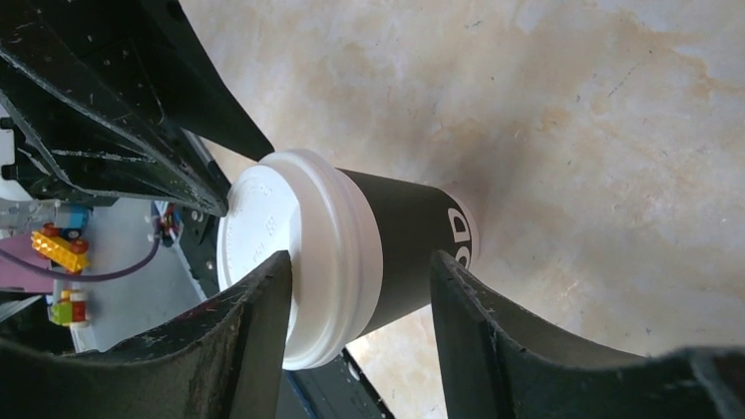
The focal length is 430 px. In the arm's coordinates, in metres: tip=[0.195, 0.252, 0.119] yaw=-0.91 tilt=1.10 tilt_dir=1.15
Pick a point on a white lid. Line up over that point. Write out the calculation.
White lid: at (301, 212)
Where the gripper would land: (362, 260)
Error right in the image ≈ -0.016 m
Error up in the image ≈ 0.016 m
Image right, in the arm's axes = (cos(yaw), sin(yaw)) = (cos(-0.91), sin(-0.91)) = (0.614, -0.790)
Image up, in the arm's axes = (-sin(yaw), cos(yaw)) = (0.790, 0.614)
Move = error right × image right + error up × image up = -0.016 × (0.614, -0.790) + 0.016 × (0.790, 0.614) = (0.003, 0.022) m
New position = tip + move = (0.195, 0.252) + (0.003, 0.022) = (0.198, 0.274) m
Distance to move = √(0.003² + 0.022²) = 0.022 m
Lined up before the move (within 0.02 m)? 0.022 ≥ 0.02, so no
